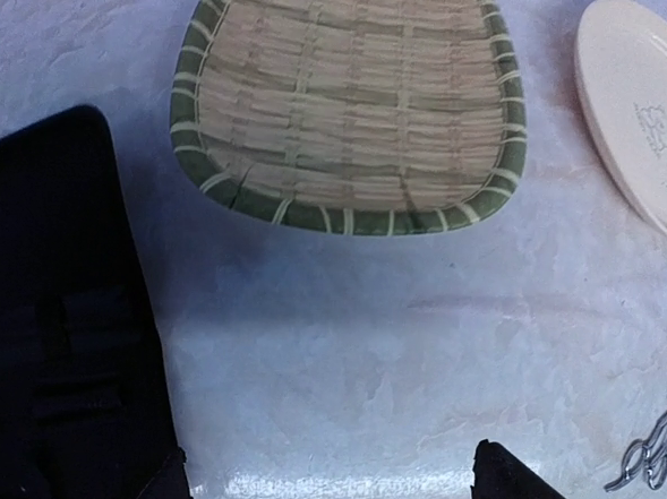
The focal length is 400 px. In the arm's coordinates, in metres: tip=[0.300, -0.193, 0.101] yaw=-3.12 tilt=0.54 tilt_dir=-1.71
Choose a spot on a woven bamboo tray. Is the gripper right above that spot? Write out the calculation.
Woven bamboo tray: pixel (333, 115)
Going straight down, the gripper lands at: (311, 390)
Offset right in the image: about 0.013 m
Offset up in the image: about 0.137 m
Image right, in the arm's axes = (cos(yaw), sin(yaw)) = (cos(-3.12), sin(-3.12)) = (-1.000, -0.022)
Image up, in the arm's axes = (-sin(yaw), cos(yaw)) = (0.022, -1.000)
Move = offset right * image right + offset up * image up = 0.013 * (-1.000, -0.022) + 0.137 * (0.022, -1.000) = (-0.010, -0.137) m
Goal = tip + move = (0.300, -0.193) + (-0.010, -0.137) = (0.290, -0.330) m
Distance to move = sqrt((-0.010)^2 + (-0.137)^2) = 0.137 m
Lined up (within 0.02 m)? 0.137 >= 0.02, so no
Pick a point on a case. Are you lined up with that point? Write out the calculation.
Case: pixel (71, 453)
Going straight down, the gripper lands at: (311, 390)
Offset right in the image: about -0.130 m
Offset up in the image: about -0.036 m
Image right, in the arm's axes = (cos(yaw), sin(yaw)) = (cos(-3.12), sin(-3.12)) = (-1.000, -0.022)
Image up, in the arm's axes = (-sin(yaw), cos(yaw)) = (0.022, -1.000)
Move = offset right * image right + offset up * image up = -0.130 * (-1.000, -0.022) + (-0.036) * (0.022, -1.000) = (0.129, 0.039) m
Goal = tip + move = (0.300, -0.193) + (0.129, 0.039) = (0.429, -0.154) m
Distance to move = sqrt(0.129^2 + 0.039^2) = 0.135 m
Lined up (within 0.02 m)? 0.135 >= 0.02, so no
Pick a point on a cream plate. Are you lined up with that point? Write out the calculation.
Cream plate: pixel (631, 53)
Going straight down, the gripper lands at: (311, 390)
Offset right in the image: about 0.248 m
Offset up in the image: about 0.222 m
Image right, in the arm's axes = (cos(yaw), sin(yaw)) = (cos(-3.12), sin(-3.12)) = (-1.000, -0.022)
Image up, in the arm's axes = (-sin(yaw), cos(yaw)) = (0.022, -1.000)
Move = offset right * image right + offset up * image up = 0.248 * (-1.000, -0.022) + 0.222 * (0.022, -1.000) = (-0.243, -0.227) m
Goal = tip + move = (0.300, -0.193) + (-0.243, -0.227) = (0.057, -0.420) m
Distance to move = sqrt((-0.243)^2 + (-0.227)^2) = 0.333 m
Lined up (within 0.02 m)? 0.333 >= 0.02, so no
